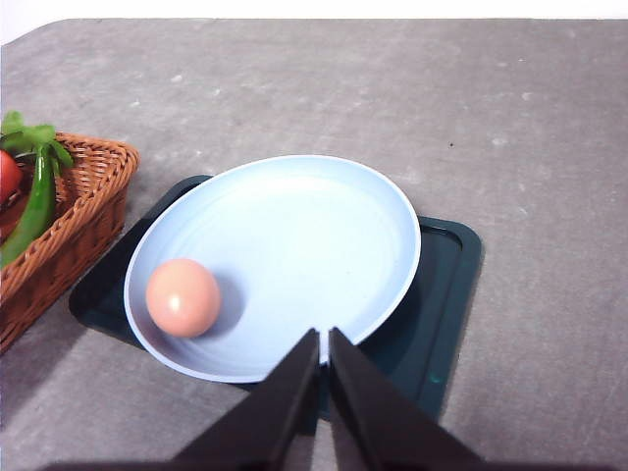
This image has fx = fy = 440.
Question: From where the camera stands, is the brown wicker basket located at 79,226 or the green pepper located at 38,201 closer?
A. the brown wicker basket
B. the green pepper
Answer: A

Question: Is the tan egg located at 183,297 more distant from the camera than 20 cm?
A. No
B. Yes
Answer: B

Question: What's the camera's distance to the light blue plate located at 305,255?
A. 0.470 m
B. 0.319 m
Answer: B

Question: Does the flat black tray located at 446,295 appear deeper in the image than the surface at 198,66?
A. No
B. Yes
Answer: A

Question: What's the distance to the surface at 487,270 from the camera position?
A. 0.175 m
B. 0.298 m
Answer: B

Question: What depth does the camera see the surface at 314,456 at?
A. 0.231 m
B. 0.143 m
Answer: A

